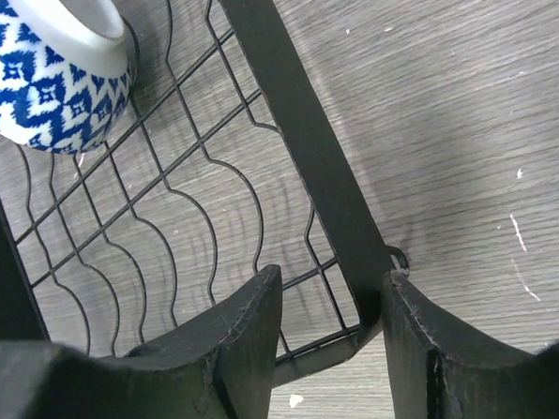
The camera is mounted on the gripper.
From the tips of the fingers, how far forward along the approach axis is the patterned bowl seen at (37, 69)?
About 9.5 cm.
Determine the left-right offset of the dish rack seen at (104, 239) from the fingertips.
It's 17.0 cm to the left.
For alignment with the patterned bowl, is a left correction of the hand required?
Yep
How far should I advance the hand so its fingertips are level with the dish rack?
Estimated 10.5 cm.
